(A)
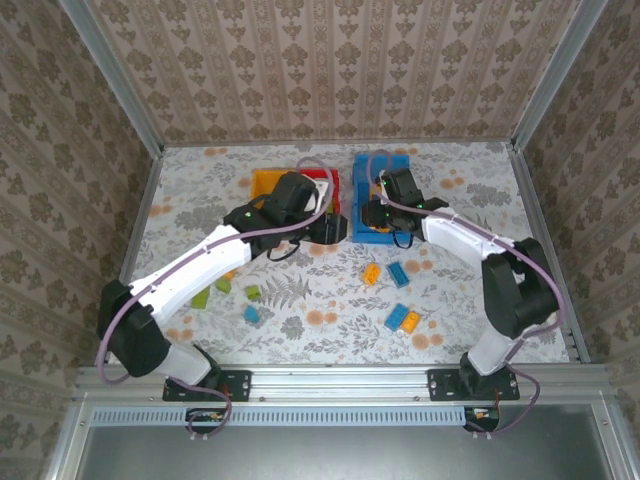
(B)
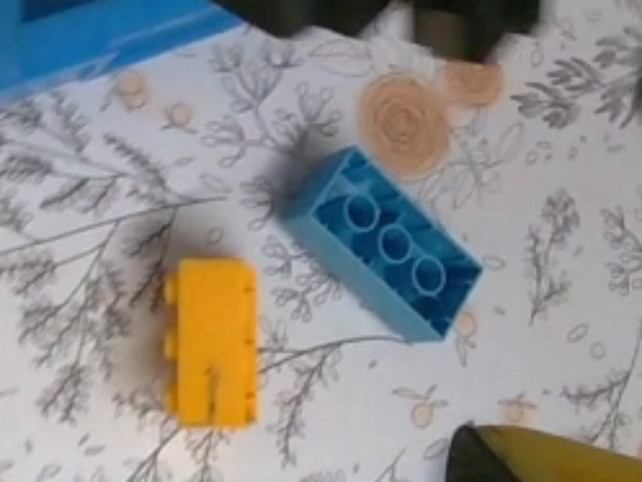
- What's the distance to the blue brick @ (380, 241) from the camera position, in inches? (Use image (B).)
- 12.9 inches
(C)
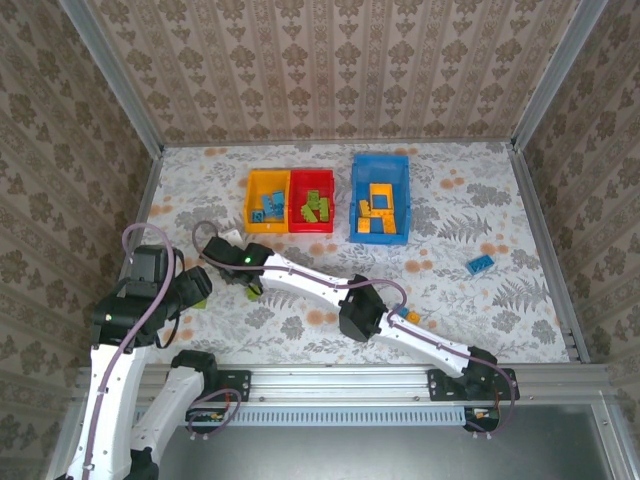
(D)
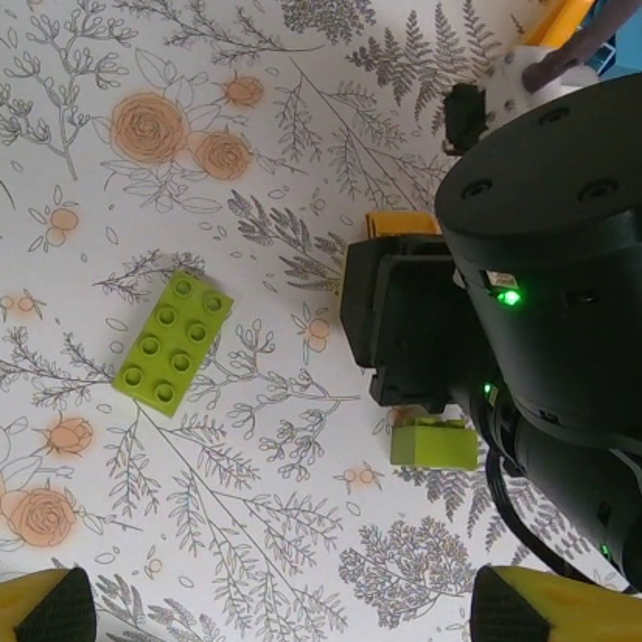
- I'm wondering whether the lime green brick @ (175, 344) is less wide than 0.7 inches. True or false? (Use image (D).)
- False
